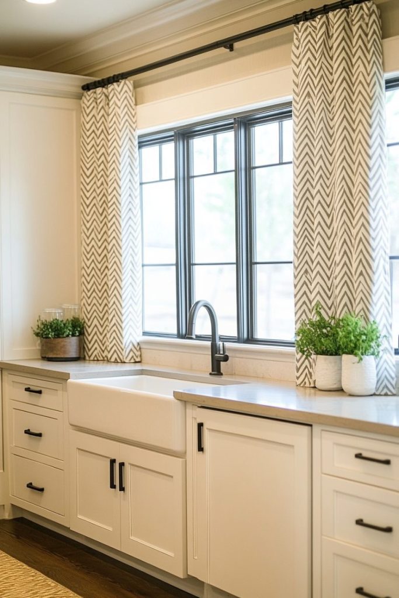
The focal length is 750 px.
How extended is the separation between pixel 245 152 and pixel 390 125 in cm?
85

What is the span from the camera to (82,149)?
14.8ft

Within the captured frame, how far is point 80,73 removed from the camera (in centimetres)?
471

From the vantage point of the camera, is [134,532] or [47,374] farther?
[47,374]

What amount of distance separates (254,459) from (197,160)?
1.93 meters

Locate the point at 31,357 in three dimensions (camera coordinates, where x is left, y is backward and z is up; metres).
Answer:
(1.00, -4.46, -0.35)

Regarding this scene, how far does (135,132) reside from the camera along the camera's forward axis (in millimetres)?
4273

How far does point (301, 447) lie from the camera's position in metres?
2.54

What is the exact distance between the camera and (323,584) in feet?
8.14

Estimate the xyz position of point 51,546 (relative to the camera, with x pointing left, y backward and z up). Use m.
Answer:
(0.74, -3.78, -1.25)

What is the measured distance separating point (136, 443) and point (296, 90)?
1.69 meters

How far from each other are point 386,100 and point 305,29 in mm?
471

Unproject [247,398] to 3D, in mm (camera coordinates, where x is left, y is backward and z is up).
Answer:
(-182, -2812, -373)

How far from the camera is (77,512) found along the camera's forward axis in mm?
3686

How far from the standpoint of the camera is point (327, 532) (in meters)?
2.46

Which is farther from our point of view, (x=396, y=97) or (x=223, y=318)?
(x=223, y=318)

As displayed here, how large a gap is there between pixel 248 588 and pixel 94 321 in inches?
82.3

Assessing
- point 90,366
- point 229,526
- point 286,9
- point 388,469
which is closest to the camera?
point 388,469

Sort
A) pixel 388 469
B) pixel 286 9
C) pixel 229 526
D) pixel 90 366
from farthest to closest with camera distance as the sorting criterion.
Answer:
pixel 90 366 > pixel 286 9 > pixel 229 526 > pixel 388 469

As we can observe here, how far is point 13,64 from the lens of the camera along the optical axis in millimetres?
4852

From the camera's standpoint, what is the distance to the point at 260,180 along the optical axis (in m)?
3.72

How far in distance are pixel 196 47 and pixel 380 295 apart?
174 cm

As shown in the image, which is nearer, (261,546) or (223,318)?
(261,546)
